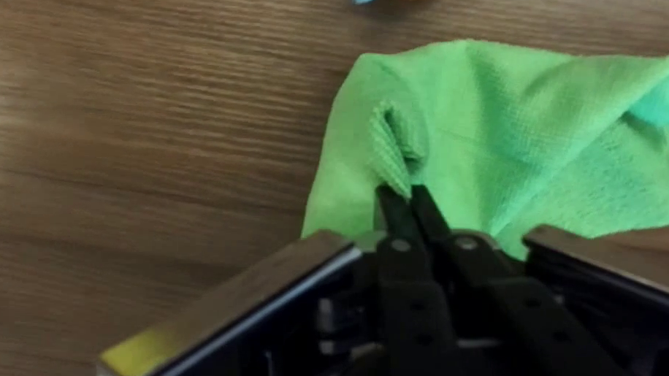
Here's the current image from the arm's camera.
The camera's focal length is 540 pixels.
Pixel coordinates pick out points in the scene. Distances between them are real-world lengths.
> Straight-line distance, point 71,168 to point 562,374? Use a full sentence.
The segment joining point 71,168 and point 562,374 has a length of 244mm.
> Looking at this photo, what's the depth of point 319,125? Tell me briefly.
The range from the camera to point 319,125 is 254mm.
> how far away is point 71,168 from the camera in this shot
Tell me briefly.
Point 71,168 appears at a camera distance of 261mm.
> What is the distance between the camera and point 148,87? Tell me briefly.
The depth of point 148,87 is 251mm.
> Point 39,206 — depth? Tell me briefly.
The z-distance from the camera to point 39,206 is 267mm.
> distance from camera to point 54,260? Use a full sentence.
Relative to the camera, point 54,260 sits at a depth of 275mm.
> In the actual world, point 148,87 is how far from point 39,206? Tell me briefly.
Point 148,87 and point 39,206 are 85mm apart.
